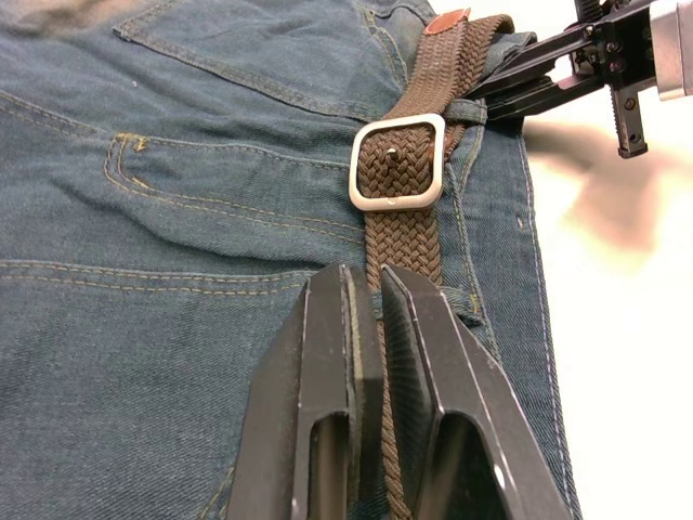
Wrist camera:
In this image, is the buckle seen at column 419, row 200 narrower than 0.02 meters?
[1] Yes
[2] No
Answer: 2
Estimate the distance from the camera to the buckle seen at column 419, row 200.
[1] 0.094 meters
[2] 0.066 meters
[3] 0.188 meters
[4] 0.133 meters
Answer: 3
